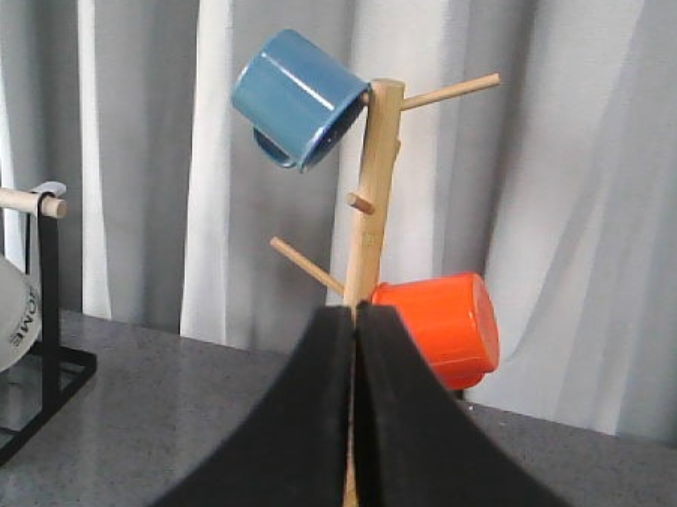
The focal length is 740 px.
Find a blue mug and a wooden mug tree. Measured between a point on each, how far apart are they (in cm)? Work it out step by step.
Blue mug: pixel (297, 96), depth ≈ 45.5 cm
Wooden mug tree: pixel (388, 104), depth ≈ 45.9 cm
Offset in the image plane ≈ 5.6 cm
Depth offset = 45.9 − 45.5 = 0.4 cm
Distance = √(offset in the image plane² + depth offset²) = √(5.6² + 0.4²) = 5.6 cm
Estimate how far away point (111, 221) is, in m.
0.683
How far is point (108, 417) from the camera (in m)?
0.573
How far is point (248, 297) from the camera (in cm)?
68.1
